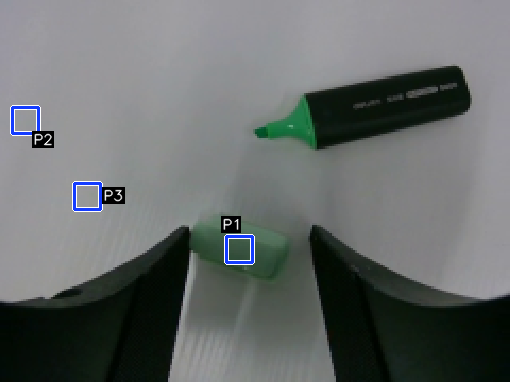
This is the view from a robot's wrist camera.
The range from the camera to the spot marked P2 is 18 cm.
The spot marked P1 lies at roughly 14 cm from the camera.
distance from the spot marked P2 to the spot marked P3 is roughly 6 cm
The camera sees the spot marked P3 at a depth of 17 cm.
